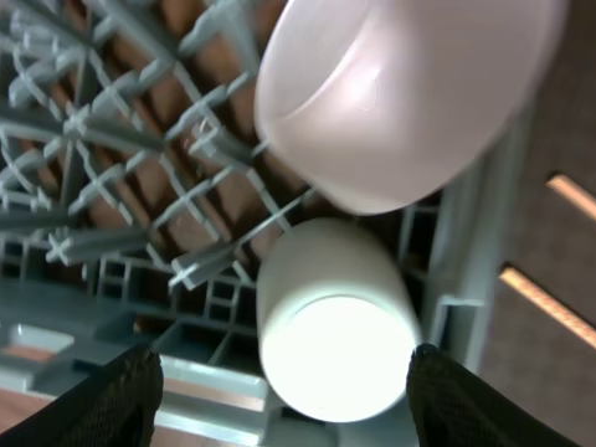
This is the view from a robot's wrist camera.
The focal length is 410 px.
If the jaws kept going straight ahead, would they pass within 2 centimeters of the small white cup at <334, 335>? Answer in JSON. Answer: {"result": false}
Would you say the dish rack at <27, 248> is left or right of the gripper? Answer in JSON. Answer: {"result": "left"}
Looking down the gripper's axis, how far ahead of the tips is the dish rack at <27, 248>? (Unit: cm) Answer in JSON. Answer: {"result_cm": 14.9}
